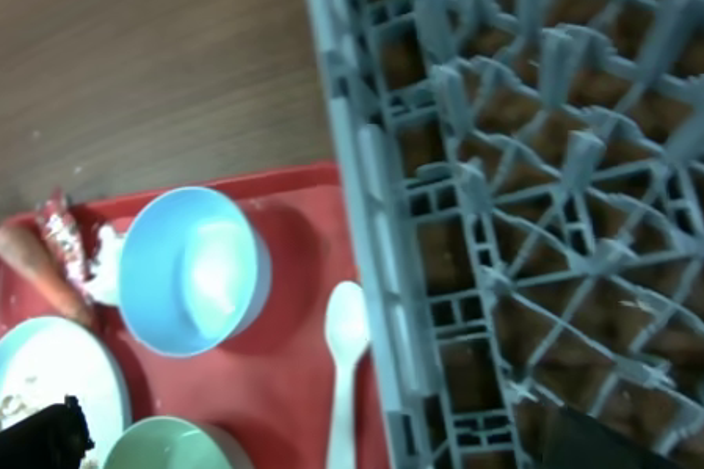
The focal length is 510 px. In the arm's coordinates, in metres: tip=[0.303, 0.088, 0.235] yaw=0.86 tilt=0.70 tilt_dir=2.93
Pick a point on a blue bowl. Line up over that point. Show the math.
Blue bowl: pixel (192, 270)
Going straight down, the gripper lands at: (457, 363)
Error right in the image ≈ -0.202 m
Error up in the image ≈ 0.066 m
Image right, in the arm's axes = (cos(yaw), sin(yaw)) = (cos(0.86), sin(0.86)) = (0.652, 0.758)
Image up, in the arm's axes = (-sin(yaw), cos(yaw)) = (-0.758, 0.652)
Move = error right × image right + error up × image up = -0.202 × (0.652, 0.758) + 0.066 × (-0.758, 0.652) = (-0.182, -0.110) m
Goal = tip + move = (0.303, 0.088) + (-0.182, -0.110) = (0.121, -0.022) m
Length of the move = √((-0.182)² + (-0.110)²) = 0.213 m
Lined up before moving (within 0.02 m)? 0.213 ≥ 0.02, so no
